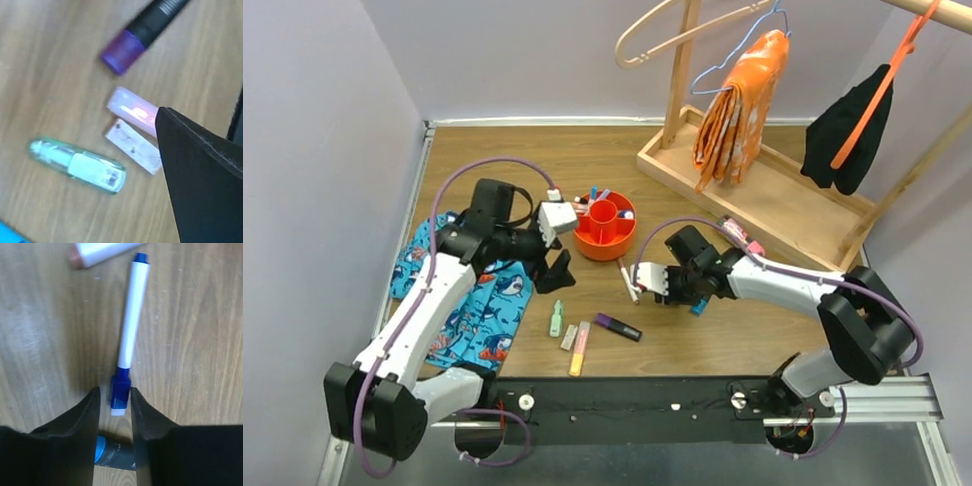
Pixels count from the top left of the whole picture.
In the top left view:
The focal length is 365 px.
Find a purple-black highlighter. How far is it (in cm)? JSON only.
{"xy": [147, 23], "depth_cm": 31.3}
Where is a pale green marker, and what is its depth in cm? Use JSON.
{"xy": [78, 165], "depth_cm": 30.2}
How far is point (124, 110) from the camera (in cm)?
31.0
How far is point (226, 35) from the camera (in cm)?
33.8
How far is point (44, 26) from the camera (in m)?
0.319
